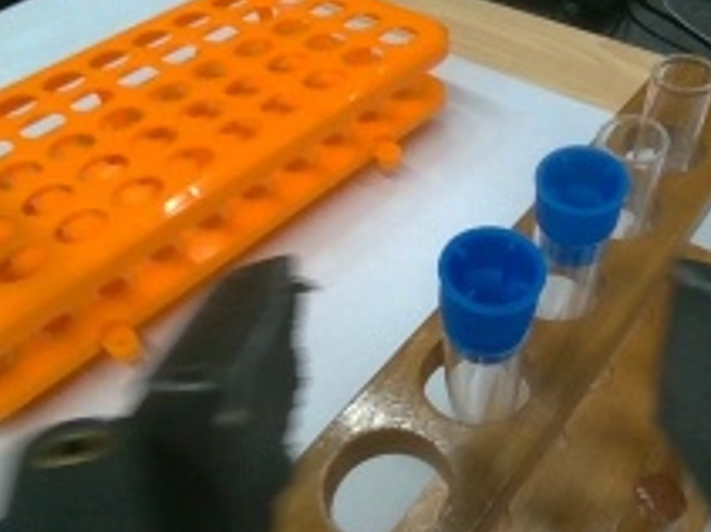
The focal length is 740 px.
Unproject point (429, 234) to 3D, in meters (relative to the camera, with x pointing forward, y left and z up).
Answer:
(0.298, -0.031, 0.013)

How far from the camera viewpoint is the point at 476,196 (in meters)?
0.311

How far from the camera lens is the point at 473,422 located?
5.35 inches

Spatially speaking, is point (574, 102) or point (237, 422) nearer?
point (237, 422)

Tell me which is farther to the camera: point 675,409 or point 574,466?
point 574,466

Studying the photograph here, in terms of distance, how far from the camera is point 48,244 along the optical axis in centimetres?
24.3

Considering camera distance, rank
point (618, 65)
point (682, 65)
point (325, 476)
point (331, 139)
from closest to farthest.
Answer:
point (325, 476) < point (682, 65) < point (331, 139) < point (618, 65)

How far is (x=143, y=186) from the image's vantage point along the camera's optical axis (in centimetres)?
26.4

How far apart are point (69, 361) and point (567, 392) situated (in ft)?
0.567

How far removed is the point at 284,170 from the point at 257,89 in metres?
0.036

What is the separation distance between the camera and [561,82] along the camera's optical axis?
0.403 m

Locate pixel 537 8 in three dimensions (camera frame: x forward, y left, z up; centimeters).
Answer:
(156.9, -39.7, 55.9)

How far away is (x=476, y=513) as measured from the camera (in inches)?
4.88

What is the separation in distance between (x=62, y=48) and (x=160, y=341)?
0.249m

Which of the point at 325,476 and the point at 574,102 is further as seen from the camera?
the point at 574,102

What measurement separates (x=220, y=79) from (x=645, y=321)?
0.191 m

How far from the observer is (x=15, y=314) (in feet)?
0.739

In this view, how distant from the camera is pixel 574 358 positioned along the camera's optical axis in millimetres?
144

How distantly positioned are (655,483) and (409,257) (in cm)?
16.4

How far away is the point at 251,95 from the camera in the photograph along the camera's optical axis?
0.294 meters

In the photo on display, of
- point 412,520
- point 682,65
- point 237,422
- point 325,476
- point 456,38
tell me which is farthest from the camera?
point 456,38

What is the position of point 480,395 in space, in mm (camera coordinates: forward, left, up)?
(129, -22, -23)

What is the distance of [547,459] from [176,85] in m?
0.209
